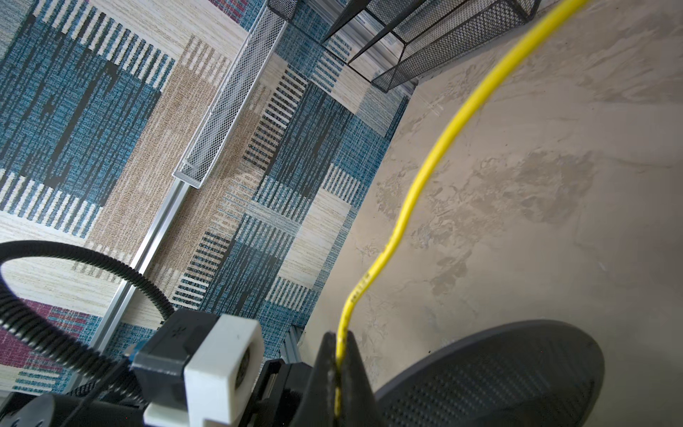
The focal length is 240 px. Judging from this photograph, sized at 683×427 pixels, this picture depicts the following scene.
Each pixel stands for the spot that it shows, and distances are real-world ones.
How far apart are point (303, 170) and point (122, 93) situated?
1.305 feet

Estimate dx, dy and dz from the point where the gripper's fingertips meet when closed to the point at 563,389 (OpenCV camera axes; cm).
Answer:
(13.8, 5.1, 5.1)

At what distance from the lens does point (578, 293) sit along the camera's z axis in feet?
0.688

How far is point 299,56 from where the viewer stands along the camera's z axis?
59.6cm

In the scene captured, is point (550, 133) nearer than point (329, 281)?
Yes

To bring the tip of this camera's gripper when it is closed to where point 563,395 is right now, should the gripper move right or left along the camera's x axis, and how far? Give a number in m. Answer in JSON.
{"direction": "right", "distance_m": 0.140}

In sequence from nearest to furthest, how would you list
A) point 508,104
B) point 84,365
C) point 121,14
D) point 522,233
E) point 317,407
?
point 317,407 < point 84,365 < point 522,233 < point 508,104 < point 121,14

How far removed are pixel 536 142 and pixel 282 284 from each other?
60.3cm

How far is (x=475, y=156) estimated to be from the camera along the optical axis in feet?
1.214

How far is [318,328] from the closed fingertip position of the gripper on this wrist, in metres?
0.503

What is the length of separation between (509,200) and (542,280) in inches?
3.84

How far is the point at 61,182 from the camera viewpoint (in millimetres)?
471

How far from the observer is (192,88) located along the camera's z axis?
20.79 inches

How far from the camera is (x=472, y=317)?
27.7 cm

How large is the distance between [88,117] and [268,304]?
1.776 ft

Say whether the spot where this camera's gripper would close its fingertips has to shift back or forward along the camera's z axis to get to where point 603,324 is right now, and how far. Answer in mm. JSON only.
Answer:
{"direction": "forward", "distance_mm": 96}

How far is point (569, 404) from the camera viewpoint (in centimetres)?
15.3

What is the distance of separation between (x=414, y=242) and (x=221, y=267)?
0.471m

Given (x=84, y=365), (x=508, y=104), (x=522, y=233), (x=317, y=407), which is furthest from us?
(x=508, y=104)

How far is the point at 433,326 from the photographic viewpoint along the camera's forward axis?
313mm

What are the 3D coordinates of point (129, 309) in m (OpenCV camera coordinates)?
(-0.470, 0.208, 0.541)

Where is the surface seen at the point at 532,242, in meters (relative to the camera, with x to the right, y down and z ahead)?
(0.207, 0.032, 0.256)

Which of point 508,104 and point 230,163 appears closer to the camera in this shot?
point 508,104

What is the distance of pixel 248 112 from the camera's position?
57.3 cm

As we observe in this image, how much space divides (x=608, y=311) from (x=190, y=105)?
70.3 centimetres

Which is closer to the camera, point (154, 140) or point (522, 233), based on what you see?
point (522, 233)

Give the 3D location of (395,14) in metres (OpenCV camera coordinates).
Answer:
(0.127, -0.404, 0.529)
